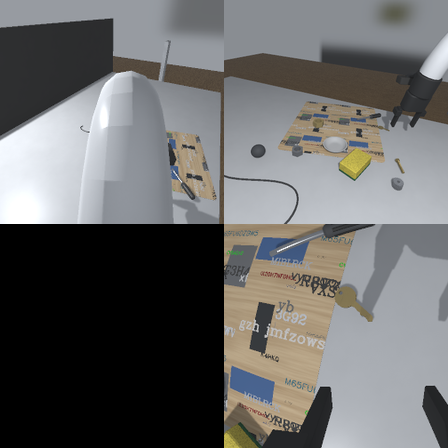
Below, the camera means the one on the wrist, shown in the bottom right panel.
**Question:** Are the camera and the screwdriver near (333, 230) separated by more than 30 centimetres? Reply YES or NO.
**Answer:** NO

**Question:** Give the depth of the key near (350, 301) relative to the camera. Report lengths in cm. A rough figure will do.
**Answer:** 20 centimetres

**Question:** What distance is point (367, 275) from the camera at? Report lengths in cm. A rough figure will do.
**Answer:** 20 centimetres

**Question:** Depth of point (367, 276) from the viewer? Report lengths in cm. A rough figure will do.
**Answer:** 20 centimetres

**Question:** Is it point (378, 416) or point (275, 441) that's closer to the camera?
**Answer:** point (275, 441)

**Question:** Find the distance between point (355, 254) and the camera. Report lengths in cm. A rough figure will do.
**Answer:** 21 centimetres

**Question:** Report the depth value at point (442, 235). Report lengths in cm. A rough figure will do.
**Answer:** 19 centimetres

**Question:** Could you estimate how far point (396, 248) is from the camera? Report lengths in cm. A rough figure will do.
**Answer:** 20 centimetres

